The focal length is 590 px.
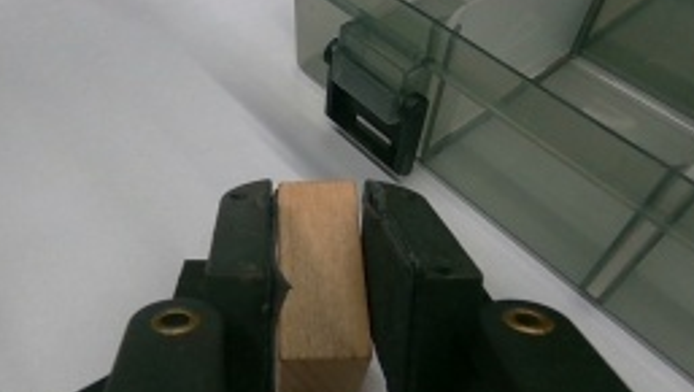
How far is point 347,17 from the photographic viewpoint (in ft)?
0.43

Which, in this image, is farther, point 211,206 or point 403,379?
point 211,206

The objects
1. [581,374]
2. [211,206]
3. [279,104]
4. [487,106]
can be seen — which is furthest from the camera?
[279,104]

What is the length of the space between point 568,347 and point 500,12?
8.5 cm

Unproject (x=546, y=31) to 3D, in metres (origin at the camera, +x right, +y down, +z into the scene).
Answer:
(0.048, -0.041, 0.152)

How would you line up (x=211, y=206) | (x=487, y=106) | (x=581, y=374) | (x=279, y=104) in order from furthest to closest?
1. (x=279, y=104)
2. (x=211, y=206)
3. (x=487, y=106)
4. (x=581, y=374)

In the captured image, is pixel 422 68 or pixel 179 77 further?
pixel 179 77

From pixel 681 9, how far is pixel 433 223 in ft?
0.34

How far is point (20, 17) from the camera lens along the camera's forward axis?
17.8cm

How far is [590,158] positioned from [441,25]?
0.04m

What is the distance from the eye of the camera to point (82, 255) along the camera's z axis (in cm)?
12.7

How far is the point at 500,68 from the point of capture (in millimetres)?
109

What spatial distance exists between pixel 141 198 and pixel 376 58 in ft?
0.21

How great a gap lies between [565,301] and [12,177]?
0.13 m

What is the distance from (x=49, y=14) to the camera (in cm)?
17.9

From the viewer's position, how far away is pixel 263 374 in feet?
0.23

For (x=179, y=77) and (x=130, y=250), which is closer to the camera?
(x=130, y=250)

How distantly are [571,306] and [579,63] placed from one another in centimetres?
7.7

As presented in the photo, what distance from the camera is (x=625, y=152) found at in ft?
0.33

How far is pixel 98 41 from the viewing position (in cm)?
17.2

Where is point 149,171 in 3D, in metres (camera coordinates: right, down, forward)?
(-0.050, -0.006, 0.143)

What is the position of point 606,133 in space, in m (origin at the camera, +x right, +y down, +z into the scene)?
(0.041, -0.010, 0.100)

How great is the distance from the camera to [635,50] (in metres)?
0.16
